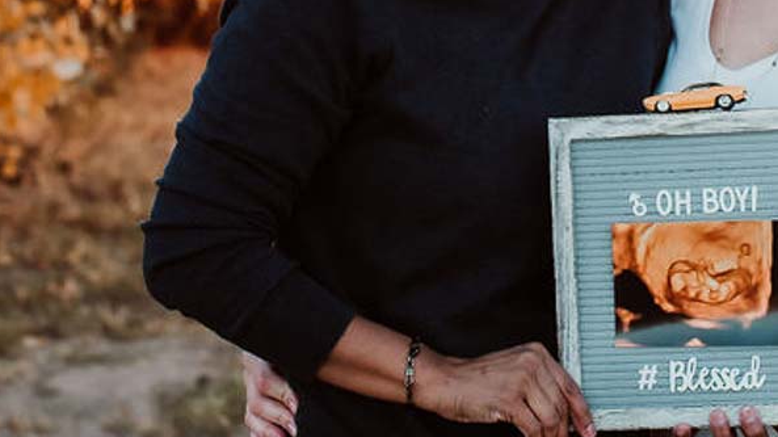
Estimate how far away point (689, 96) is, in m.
2.21
